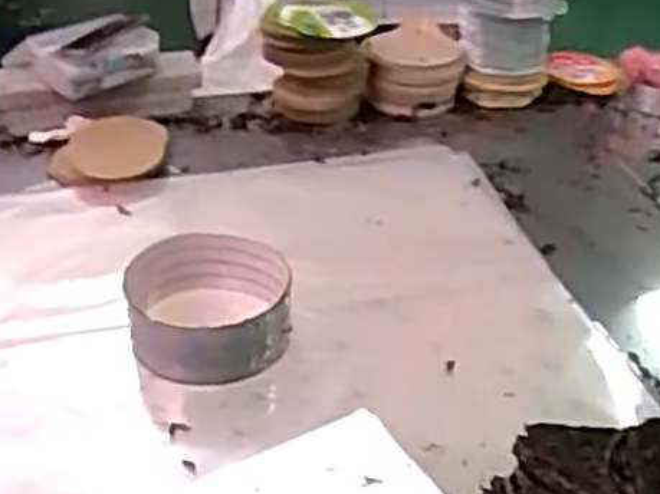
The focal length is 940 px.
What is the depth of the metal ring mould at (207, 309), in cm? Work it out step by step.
Edges: (122, 290), (292, 290)
Actual size: about 19.4 cm
Size in pixels = 292 - 122 = 170 px
Distance = focal length * actual size / size in pixels = 940 * 19.4 / 170 = 107.3 cm
